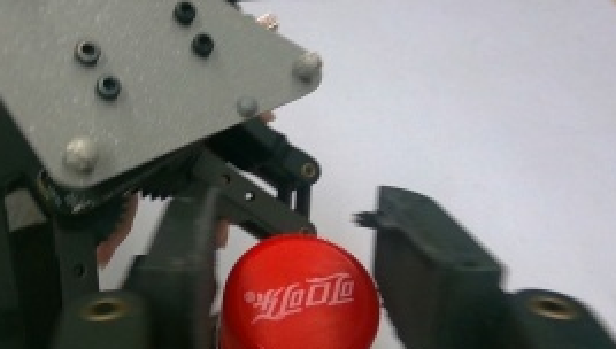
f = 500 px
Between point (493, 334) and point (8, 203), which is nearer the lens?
point (493, 334)
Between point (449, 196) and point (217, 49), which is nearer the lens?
point (217, 49)
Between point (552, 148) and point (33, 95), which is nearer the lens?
point (33, 95)
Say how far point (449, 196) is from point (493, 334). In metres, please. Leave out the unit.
0.286
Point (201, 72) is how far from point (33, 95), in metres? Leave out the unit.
0.032
